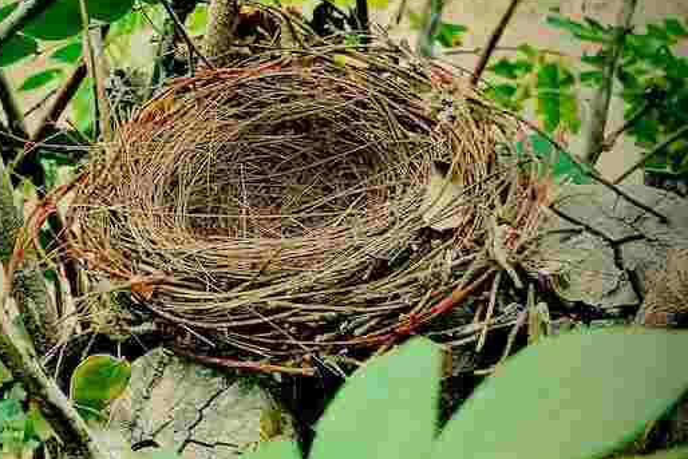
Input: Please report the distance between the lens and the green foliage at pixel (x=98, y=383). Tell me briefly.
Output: About 270 mm.
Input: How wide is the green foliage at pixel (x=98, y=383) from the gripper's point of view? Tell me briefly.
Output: Around 14 mm across.
